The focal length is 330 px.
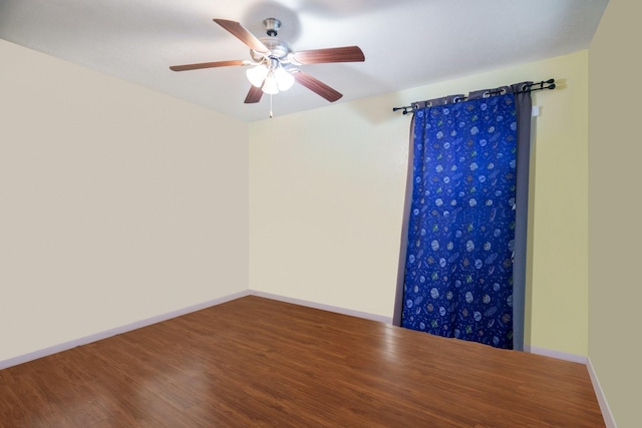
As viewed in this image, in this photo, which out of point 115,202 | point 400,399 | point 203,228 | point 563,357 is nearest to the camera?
point 400,399

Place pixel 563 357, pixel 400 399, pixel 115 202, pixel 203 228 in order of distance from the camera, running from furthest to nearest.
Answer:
pixel 203 228 > pixel 115 202 > pixel 563 357 > pixel 400 399

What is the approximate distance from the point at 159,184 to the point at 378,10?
279cm

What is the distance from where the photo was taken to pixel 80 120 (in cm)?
291

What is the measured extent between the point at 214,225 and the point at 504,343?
3412 millimetres

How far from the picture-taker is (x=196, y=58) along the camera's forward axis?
2686 mm

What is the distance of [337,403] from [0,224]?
9.11 feet

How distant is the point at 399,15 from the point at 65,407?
10.6 feet

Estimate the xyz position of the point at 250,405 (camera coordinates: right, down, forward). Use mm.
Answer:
(-439, 1190, 2025)

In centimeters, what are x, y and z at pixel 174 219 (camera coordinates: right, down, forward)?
(-168, 6, 372)

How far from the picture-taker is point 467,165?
300cm

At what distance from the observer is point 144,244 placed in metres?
3.44

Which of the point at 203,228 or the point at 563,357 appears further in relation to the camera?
the point at 203,228

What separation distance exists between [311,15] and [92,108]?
7.36 feet

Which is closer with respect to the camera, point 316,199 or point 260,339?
point 260,339

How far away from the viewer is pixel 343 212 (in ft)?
12.7

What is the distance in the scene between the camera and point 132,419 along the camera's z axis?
1.89 meters

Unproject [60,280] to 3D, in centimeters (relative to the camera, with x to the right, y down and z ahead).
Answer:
(-222, 56, 278)

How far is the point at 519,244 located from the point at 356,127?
6.68 feet

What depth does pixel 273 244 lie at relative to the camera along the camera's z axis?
4.50 metres

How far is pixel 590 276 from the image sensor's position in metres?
2.45

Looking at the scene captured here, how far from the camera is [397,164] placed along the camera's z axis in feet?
11.4

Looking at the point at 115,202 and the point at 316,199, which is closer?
the point at 115,202
